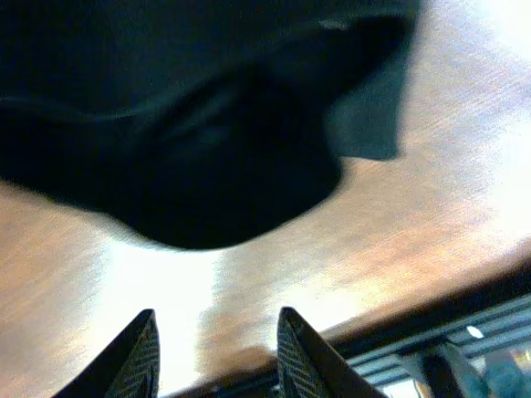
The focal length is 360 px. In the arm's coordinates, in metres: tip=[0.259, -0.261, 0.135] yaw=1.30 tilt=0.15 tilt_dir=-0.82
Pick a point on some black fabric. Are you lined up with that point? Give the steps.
Black fabric: at (174, 112)
Where the gripper would land: (240, 128)
Error right in the picture ≈ -0.038 m
Error up in the picture ≈ 0.009 m
Picture right, in the arm's axes = (cos(yaw), sin(yaw)) = (cos(1.30), sin(1.30)) = (0.267, 0.964)
Picture up, in the arm's axes = (-sin(yaw), cos(yaw)) = (-0.964, 0.267)
Move = error right × picture right + error up × picture up = -0.038 × (0.267, 0.964) + 0.009 × (-0.964, 0.267) = (-0.019, -0.034) m
Goal = tip + move = (0.259, -0.261) + (-0.019, -0.034) = (0.240, -0.295) m
Distance to move = √((-0.019)² + (-0.034)²) = 0.039 m
Lined up (within 0.02 m)? 0.039 ≥ 0.02, so no
